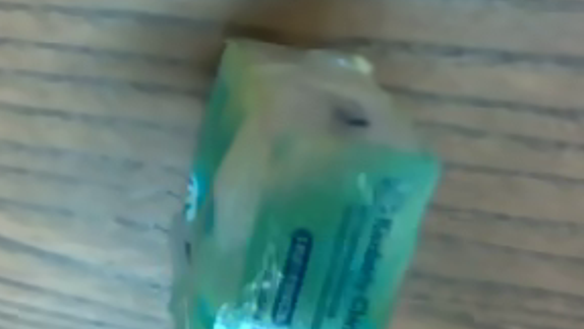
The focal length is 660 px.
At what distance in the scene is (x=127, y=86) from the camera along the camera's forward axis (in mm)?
127

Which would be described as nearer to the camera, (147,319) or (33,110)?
(33,110)

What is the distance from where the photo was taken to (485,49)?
4.92 inches

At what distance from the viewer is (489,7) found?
12.2 centimetres

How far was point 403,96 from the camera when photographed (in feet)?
0.42

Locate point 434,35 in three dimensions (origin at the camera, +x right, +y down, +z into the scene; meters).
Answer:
(0.025, -0.024, 0.124)

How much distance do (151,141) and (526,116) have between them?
0.237 feet

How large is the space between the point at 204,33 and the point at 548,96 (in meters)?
0.07

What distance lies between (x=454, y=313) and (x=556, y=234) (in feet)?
0.09

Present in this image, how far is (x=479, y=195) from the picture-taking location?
137mm

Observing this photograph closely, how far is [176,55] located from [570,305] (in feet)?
0.32

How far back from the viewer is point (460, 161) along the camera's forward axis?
0.13 metres

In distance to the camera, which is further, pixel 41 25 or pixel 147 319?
pixel 147 319

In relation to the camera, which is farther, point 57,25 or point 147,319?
point 147,319

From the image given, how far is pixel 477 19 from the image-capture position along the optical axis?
0.402 ft

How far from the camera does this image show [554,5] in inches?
4.79

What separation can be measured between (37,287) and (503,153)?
10.4 cm

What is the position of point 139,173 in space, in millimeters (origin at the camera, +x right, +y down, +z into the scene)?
(-32, 2, 135)

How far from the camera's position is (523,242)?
0.14 meters

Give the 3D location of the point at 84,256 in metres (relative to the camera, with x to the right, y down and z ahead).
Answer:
(-0.046, 0.021, 0.143)
